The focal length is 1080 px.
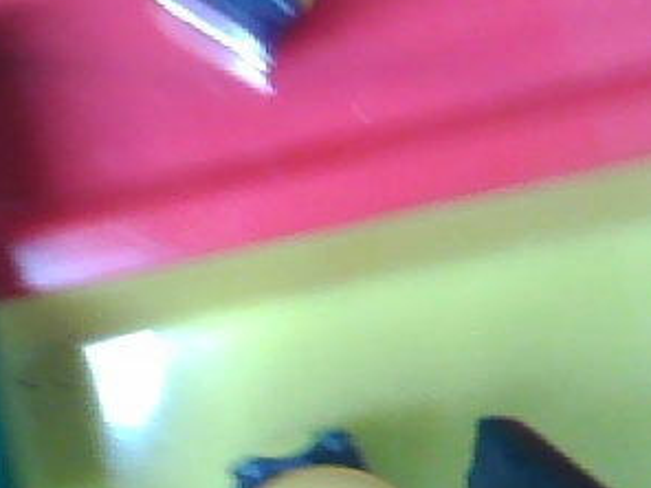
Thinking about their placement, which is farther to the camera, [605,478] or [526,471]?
[605,478]

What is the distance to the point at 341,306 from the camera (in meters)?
0.270

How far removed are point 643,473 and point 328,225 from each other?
100 millimetres

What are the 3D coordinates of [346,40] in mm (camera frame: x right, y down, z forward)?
(5, -51, 272)

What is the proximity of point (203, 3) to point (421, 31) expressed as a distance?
6.0 centimetres

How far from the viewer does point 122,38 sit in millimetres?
270

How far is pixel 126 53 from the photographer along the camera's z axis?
27.0 cm

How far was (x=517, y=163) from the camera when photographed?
24.4 cm

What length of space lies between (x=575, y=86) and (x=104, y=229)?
0.121 meters

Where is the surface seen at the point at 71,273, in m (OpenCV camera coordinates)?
(-0.056, 0.007, 0.236)

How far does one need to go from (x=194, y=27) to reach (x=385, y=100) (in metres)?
0.051

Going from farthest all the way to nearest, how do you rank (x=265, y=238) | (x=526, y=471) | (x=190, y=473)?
(x=190, y=473), (x=265, y=238), (x=526, y=471)

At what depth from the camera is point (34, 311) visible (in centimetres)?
25.9

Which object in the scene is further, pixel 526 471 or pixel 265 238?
pixel 265 238

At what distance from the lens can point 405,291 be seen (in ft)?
0.890

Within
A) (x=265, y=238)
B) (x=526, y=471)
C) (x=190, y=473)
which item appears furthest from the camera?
(x=190, y=473)

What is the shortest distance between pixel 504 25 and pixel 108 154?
0.103 m

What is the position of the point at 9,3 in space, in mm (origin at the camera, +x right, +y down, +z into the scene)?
(-80, -62, 268)

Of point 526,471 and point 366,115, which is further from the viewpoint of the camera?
point 366,115

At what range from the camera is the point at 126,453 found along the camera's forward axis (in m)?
0.264

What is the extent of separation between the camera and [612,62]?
276 mm

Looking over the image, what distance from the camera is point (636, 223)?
0.274 m

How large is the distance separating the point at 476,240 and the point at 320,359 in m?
0.047
